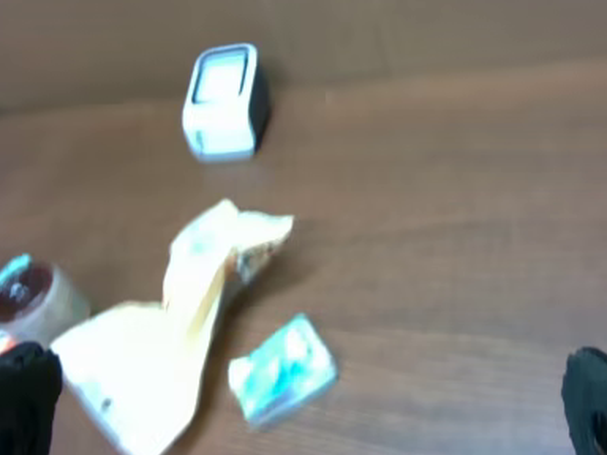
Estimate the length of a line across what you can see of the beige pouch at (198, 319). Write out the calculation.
Real size ~ 19.0 cm
Edge pixels: (89, 414), (269, 258)
Size in pixels = sqrt((269 - 89)**2 + (414 - 258)**2) = 238 px
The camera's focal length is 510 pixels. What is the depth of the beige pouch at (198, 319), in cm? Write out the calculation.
Distance from the camera = focal length * real size / size in pixels = 510 * 19.0 / 238 = 40.7 cm
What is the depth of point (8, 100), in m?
0.95
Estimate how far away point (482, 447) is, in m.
0.33
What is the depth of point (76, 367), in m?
0.43
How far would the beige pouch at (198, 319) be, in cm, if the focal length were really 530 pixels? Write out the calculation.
Distance from the camera = focal length * real size / size in pixels = 530 * 19.0 / 238 = 42.3 cm
